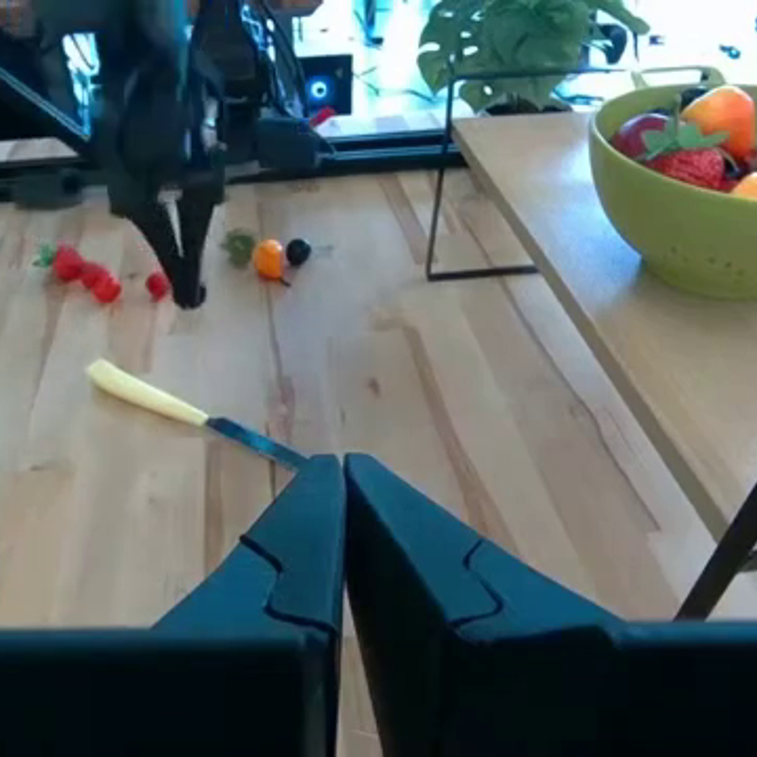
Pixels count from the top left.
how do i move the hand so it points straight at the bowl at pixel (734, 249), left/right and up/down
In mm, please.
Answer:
right by 179, up by 5
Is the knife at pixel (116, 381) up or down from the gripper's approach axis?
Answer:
down
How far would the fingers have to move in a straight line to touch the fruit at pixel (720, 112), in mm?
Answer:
322
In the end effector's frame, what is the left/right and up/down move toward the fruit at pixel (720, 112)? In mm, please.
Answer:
right by 194, up by 60
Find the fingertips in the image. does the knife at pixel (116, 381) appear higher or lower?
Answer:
Higher
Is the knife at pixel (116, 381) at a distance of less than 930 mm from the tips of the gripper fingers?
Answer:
Yes
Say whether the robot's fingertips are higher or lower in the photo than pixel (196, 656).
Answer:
Higher
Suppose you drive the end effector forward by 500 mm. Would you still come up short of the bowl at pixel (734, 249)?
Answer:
No
